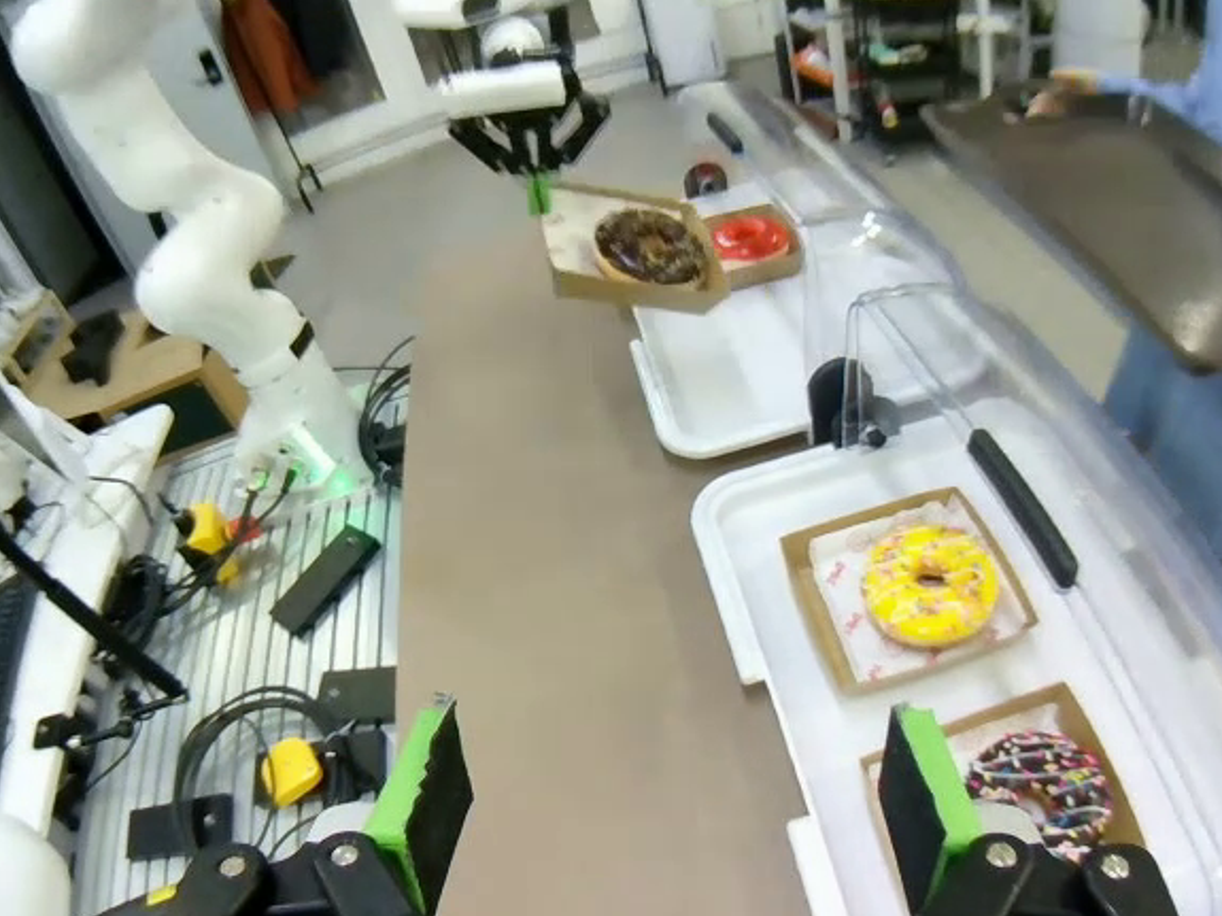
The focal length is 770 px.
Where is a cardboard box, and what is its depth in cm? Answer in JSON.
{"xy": [574, 205], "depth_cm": 60.1}
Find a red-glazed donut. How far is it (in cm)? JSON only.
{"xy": [749, 236], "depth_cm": 82.3}
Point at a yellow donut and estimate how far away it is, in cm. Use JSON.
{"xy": [929, 587], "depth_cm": 48.5}
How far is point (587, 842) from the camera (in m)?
0.459
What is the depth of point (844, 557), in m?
0.541
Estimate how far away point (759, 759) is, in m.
0.470
